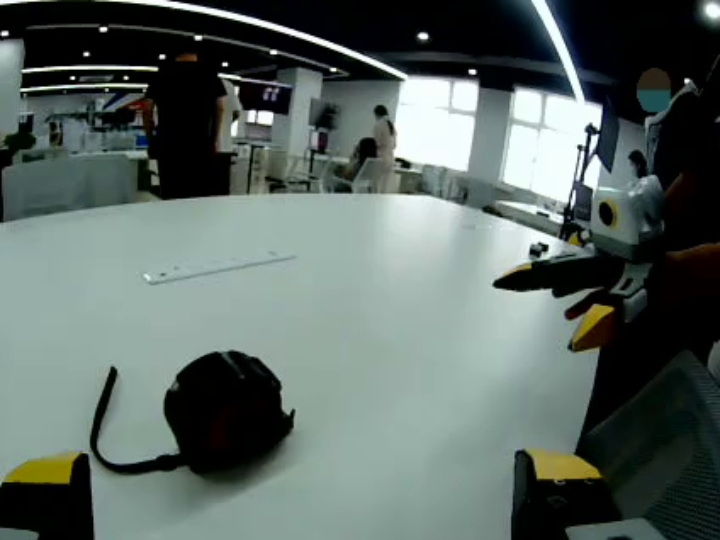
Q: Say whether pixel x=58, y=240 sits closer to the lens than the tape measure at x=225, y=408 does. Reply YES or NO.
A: NO
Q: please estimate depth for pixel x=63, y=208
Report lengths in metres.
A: Around 0.764 metres.
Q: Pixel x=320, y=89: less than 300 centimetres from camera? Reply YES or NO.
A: NO
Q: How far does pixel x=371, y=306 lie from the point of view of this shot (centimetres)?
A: Depth: 54.0 centimetres.
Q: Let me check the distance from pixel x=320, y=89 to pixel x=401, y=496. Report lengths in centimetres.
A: That's roughly 736.9 centimetres.
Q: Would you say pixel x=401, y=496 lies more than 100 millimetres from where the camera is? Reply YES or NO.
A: YES
